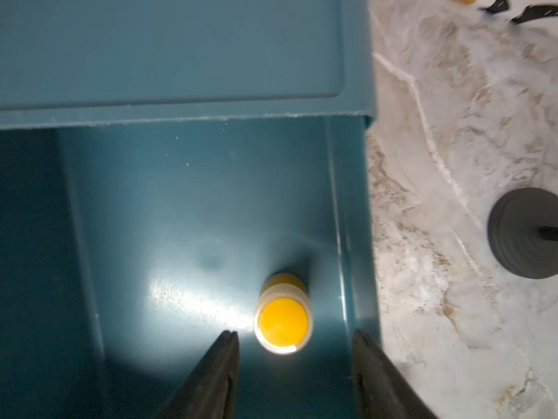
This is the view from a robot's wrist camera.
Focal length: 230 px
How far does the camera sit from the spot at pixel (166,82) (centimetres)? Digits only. 9.2
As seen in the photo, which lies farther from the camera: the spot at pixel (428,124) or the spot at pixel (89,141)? spot at pixel (428,124)
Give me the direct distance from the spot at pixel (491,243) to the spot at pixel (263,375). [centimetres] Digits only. 32.7
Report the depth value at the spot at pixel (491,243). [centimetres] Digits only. 29.2
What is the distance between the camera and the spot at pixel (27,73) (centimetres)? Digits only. 9.5
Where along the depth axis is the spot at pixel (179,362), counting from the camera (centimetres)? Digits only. 17.3
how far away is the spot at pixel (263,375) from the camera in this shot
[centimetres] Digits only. 16.9
